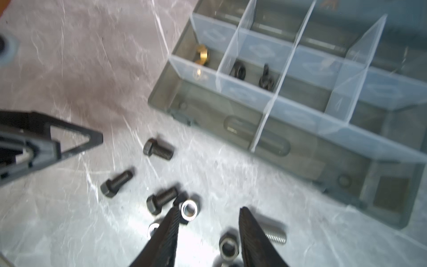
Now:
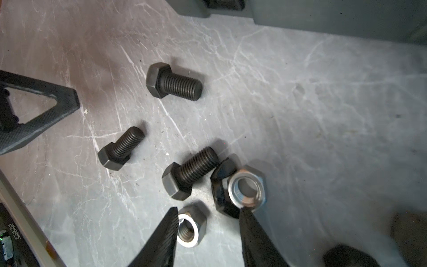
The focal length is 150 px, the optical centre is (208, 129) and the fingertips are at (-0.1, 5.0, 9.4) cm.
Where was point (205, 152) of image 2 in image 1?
[172, 189]
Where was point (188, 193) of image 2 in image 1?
[159, 211]
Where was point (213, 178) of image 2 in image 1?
[174, 203]
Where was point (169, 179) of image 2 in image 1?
[151, 203]
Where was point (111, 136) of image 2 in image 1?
[104, 173]
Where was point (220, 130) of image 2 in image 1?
[180, 177]
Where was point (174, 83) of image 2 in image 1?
[158, 151]
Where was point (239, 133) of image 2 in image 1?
[189, 179]
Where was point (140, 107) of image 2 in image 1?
[131, 157]
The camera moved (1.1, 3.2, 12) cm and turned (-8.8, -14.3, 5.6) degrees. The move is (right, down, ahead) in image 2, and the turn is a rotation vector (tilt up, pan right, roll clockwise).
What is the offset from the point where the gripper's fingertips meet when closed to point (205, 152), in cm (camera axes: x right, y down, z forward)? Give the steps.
Same point in image 1: (172, 189)
Lens distortion: small, but non-square pixels can throw off triangulation
Depth ~ 10.6 cm
Right of the camera = (x - centre x) * depth / focal length = (205 - 208) * 10.6 / 150 = -0.2 cm
Down from the camera = (y - centre y) * depth / focal length = (152 - 129) * 10.6 / 150 = 1.6 cm
From the fingertips = (right, down, depth) - fingertips = (-0.2, 1.6, 10.6) - (-0.1, 5.0, 9.4) = (-0.1, -3.4, 1.2) cm
Between the fingers? no
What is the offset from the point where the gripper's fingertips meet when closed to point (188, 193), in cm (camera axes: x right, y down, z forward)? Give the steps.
Same point in image 1: (159, 211)
Lens distortion: small
Corrected for the turn = (159, 211) rotated by (8.8, 14.3, -5.6) degrees = (206, 183)
Disparity in x = 206 - 188 = 18 px
Pixels from centre = 206 - 208 = -2 px
Depth = (focal length * move right - pixels from centre * move ahead) / disparity = (150 * 1.1 - (-2) * 12) / 18 = (165 - (-24)) / 18 = 189 / 18 = 10.5 cm
Right of the camera ~ -1.4 cm
Down from the camera ~ 4.2 cm
From the fingertips = (right, down, depth) - fingertips = (-1.4, 4.2, 10.5) - (-0.1, 5.0, 9.4) = (-1.3, -0.8, 1.1) cm
Between the fingers? maybe
